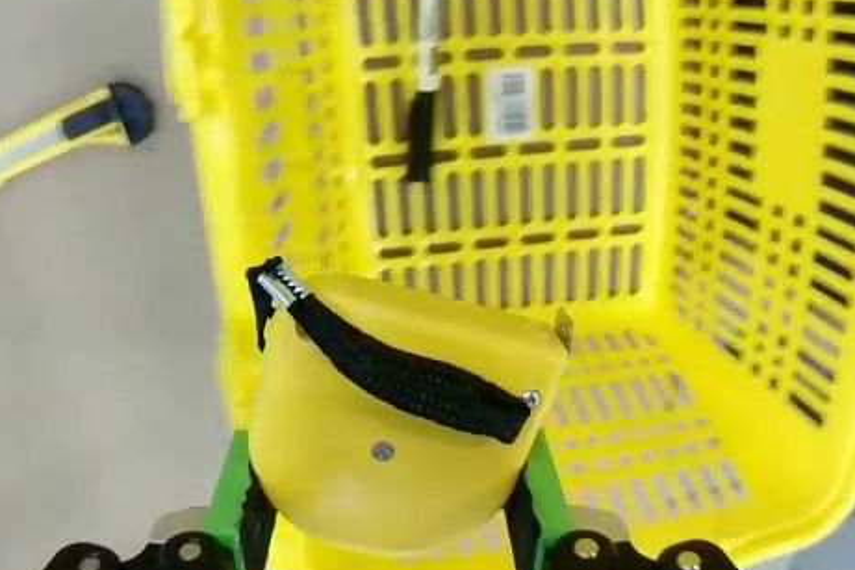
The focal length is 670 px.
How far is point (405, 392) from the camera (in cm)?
11.2
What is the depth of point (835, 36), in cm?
22.1
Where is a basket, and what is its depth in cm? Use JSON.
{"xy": [182, 75], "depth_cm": 16.6}
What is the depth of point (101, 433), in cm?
42.8
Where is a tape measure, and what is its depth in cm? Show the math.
Location: (392, 437)
Opposite edges: (257, 384), (528, 456)
Span in pixels = sqrt((528 - 257)**2 + (456 - 384)**2) = 280 px
Physical span ~ 5.2 cm
Distance from the camera = focal length * physical span / span in pixels = 670 * 5.2 / 280 = 12.4 cm
